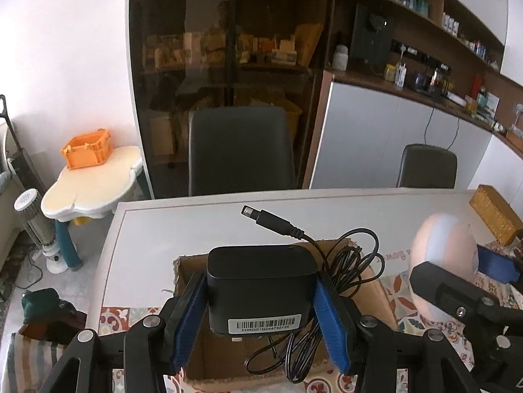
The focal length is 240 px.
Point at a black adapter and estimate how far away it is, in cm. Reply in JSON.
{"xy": [261, 288], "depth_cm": 10.0}
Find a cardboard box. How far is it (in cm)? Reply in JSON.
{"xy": [216, 369], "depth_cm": 29.6}
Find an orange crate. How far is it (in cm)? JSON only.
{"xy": [91, 149], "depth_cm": 104.2}
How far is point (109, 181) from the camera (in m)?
1.019
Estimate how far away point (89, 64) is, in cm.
90.0
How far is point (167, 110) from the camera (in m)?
1.003
